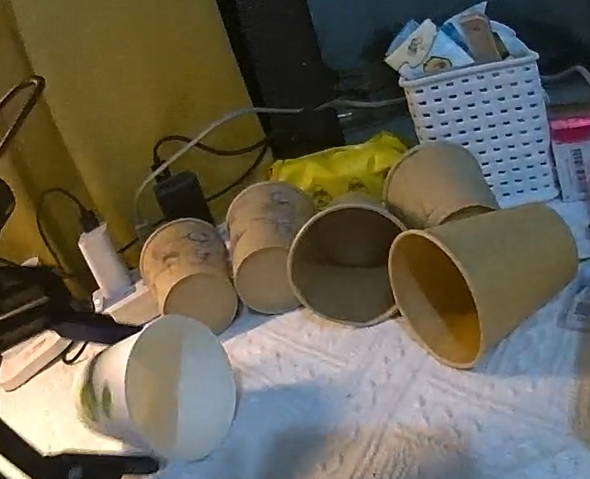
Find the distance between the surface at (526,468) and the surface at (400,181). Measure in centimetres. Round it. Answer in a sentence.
The surface at (526,468) and the surface at (400,181) are 20 cm apart.
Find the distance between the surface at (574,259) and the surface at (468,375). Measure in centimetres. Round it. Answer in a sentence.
The surface at (574,259) and the surface at (468,375) are 8 cm apart.
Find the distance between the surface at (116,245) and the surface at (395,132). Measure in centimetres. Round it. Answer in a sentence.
The surface at (116,245) and the surface at (395,132) are 28 cm apart.
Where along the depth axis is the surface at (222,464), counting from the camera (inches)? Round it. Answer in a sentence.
The distance between the lens and the surface at (222,464) is 9 in.
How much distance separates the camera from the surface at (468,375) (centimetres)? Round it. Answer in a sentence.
The distance between the lens and the surface at (468,375) is 22 cm.
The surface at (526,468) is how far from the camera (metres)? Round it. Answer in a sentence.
Along the camera's viewing axis, the surface at (526,468) is 0.16 m out.
